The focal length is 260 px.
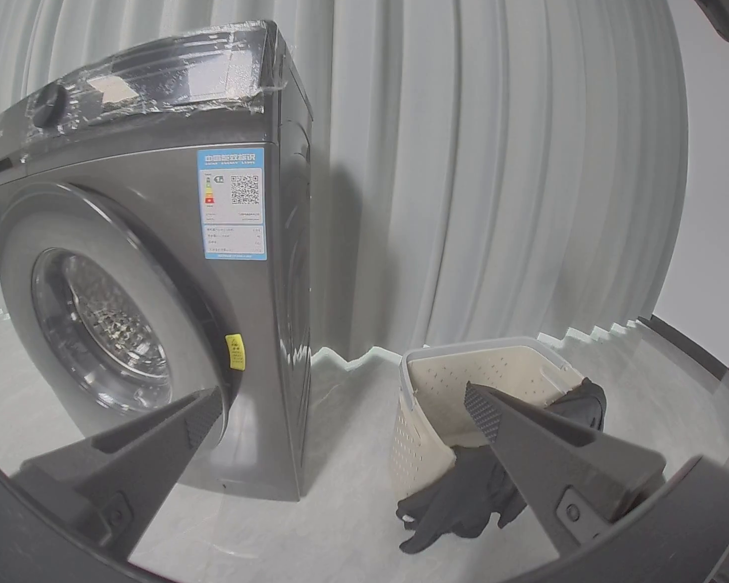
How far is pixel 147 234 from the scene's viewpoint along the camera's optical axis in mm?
218

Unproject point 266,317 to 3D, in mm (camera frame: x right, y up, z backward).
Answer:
(-109, -31, -277)

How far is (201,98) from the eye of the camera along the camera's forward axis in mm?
162

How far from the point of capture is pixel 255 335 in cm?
28.6

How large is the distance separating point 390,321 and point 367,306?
0.493 feet

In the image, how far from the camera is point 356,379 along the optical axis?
0.935 m

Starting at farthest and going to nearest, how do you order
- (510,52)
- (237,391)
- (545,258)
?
(545,258) → (510,52) → (237,391)

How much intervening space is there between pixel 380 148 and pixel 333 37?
1.314 feet

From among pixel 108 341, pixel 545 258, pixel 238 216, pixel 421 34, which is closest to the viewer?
pixel 238 216

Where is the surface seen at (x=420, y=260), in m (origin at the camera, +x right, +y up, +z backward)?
(0.189, 0.101, -0.864)

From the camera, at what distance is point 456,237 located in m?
0.883

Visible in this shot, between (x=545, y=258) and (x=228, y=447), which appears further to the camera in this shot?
(x=545, y=258)

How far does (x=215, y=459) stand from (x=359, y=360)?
67.3 centimetres

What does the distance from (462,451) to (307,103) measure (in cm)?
62.5

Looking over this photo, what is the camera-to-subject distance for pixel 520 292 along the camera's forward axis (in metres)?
1.043

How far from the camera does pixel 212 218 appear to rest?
0.724 ft

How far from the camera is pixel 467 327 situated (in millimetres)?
999

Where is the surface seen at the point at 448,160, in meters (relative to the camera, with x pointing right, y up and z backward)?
(0.257, 0.383, -0.701)

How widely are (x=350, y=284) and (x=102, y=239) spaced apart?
0.708m

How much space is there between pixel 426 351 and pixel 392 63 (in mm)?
804

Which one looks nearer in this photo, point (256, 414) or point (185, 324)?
point (185, 324)

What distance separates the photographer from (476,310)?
3.459 ft

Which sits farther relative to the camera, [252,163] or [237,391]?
[237,391]
